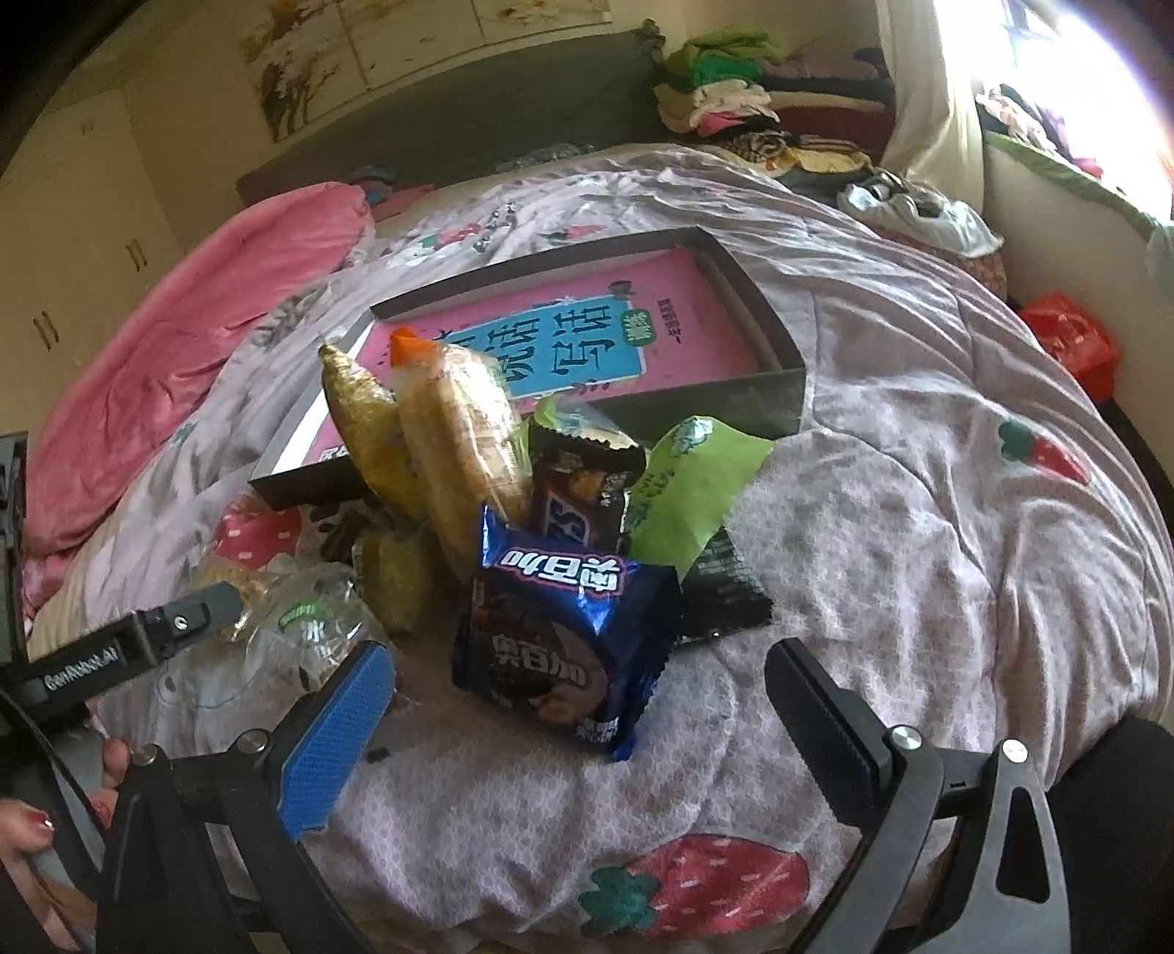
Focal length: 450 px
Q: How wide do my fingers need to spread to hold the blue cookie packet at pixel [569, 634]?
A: 2.3 inches
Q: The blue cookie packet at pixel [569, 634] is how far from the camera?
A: 4.5 inches
